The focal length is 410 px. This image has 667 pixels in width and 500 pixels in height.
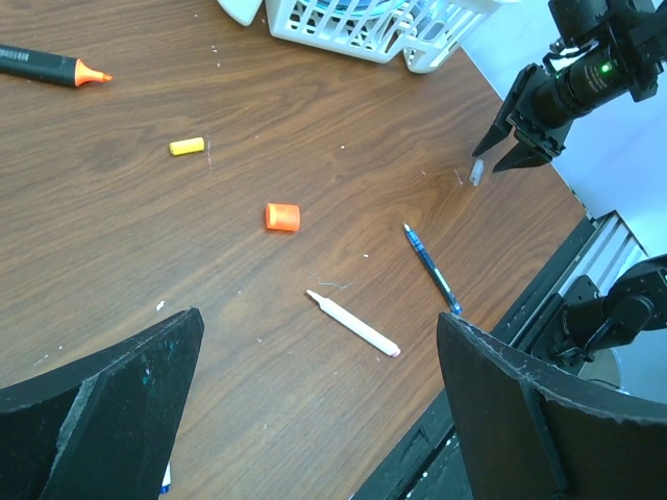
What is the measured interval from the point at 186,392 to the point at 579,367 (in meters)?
0.533

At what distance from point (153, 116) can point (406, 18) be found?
1.095ft

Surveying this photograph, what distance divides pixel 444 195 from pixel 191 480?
1.395ft

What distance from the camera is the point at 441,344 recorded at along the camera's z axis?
14.1cm

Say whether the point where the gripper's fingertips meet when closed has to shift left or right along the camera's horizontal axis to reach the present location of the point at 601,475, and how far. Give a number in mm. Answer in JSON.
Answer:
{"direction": "right", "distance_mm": 46}

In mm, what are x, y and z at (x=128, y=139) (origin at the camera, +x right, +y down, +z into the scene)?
(-197, -106, 375)

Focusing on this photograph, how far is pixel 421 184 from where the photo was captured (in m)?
0.528

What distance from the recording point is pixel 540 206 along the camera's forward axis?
0.631 meters

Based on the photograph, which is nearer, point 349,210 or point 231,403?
point 231,403

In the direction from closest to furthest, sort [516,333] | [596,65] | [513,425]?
[513,425], [596,65], [516,333]

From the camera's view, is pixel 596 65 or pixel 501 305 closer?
pixel 596 65

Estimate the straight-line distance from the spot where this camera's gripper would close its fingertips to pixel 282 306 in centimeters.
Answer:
23.9

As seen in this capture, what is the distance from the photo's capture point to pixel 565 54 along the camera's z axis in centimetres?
49.0

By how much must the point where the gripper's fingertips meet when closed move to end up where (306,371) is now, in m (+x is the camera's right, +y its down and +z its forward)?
(-0.022, 0.083, 0.221)

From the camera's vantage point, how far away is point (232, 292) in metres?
0.366

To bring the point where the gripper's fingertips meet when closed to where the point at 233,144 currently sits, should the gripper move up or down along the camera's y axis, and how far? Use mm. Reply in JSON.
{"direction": "up", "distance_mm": 138}

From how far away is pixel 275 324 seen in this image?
37.2 cm

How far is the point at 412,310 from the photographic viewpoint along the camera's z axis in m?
0.447

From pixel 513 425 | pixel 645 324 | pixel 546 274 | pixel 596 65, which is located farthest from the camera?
pixel 546 274

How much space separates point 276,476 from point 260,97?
38.5 cm

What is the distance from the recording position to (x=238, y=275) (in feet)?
1.224

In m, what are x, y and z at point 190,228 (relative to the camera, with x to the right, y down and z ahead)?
(-0.137, -0.023, 0.370)

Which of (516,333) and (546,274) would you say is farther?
(546,274)

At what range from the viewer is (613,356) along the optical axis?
55.5cm

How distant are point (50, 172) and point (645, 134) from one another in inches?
30.89

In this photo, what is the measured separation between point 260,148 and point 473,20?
32.9 centimetres

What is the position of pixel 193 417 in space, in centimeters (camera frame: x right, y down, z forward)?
(-11.5, 12.8, 31.5)
